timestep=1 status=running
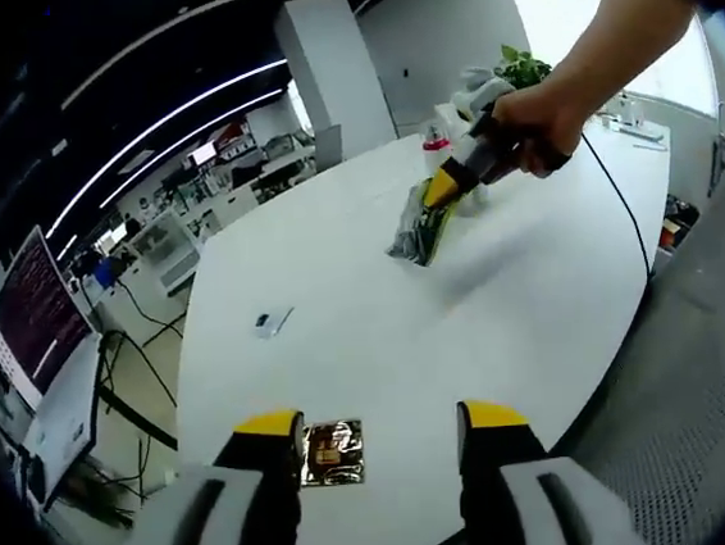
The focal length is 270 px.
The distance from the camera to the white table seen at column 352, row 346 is 0.29 m.
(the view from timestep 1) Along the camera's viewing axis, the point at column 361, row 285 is 0.37 m out.
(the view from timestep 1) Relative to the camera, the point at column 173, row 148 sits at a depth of 4.06 m.
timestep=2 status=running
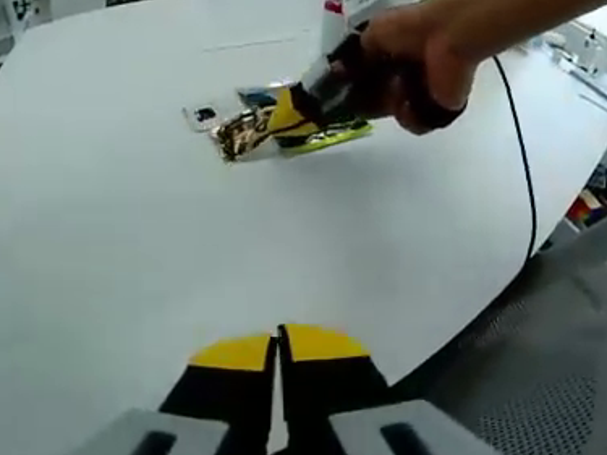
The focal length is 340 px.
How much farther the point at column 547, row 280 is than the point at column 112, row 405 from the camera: 0.09 m.
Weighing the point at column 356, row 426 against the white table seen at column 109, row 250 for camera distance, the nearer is the point at column 356, row 426.
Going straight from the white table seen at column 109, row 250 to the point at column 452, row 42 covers 0.30 m.
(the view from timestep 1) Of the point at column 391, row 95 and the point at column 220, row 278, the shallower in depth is the point at column 220, row 278.
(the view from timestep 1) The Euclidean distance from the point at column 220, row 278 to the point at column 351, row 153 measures 2.60 m.
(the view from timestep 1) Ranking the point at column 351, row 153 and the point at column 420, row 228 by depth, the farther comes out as the point at column 351, row 153.
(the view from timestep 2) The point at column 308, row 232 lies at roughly 0.28 m from the camera.
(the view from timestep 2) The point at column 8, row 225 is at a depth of 0.23 m.
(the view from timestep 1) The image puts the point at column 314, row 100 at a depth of 2.54 m.
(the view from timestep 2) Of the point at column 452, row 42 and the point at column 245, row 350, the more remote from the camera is the point at column 452, row 42.
